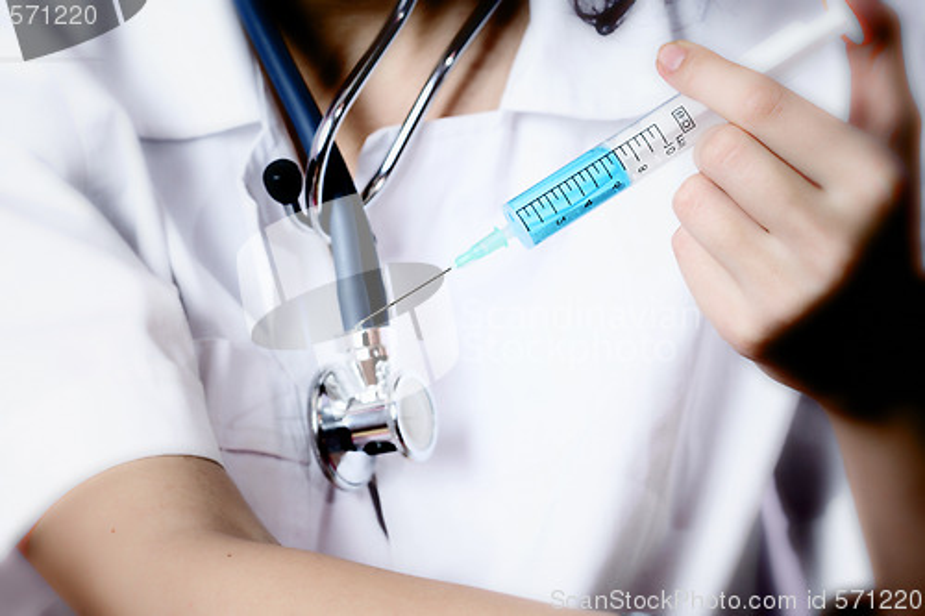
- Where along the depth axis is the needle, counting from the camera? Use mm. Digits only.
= 386
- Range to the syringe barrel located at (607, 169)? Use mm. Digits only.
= 377
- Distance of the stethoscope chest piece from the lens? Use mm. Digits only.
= 374
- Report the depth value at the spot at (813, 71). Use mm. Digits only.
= 367
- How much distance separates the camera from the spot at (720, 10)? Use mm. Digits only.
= 384
